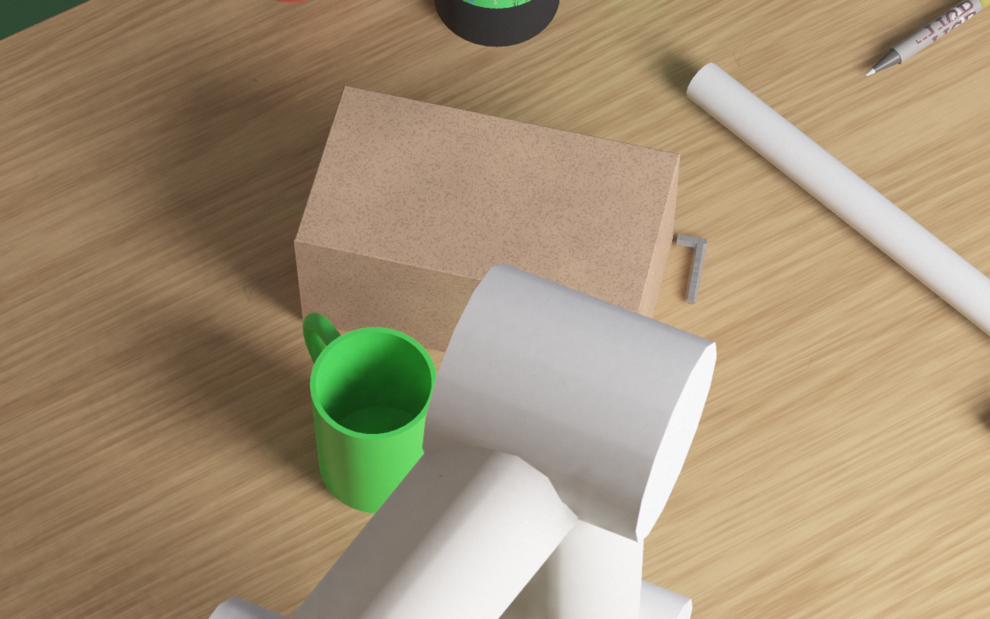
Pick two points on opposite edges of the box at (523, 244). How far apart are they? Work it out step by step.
Actual size ≈ 20.0 cm
Edge pixels: (307, 200), (663, 273)
Size in pixels = √((663 − 307)² + (273 − 200)²) = 363 px
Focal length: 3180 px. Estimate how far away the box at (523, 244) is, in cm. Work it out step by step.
Distance from the camera = focal length × actual size / size in pixels = 3180 × 20.0 / 363 = 175.2 cm
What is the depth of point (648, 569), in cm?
172.0
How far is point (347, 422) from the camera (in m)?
1.76
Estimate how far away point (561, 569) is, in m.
1.33
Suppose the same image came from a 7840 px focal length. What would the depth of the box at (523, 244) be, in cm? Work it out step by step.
Distance from the camera = focal length × actual size / size in pixels = 7840 × 20.0 / 363 = 432.0 cm
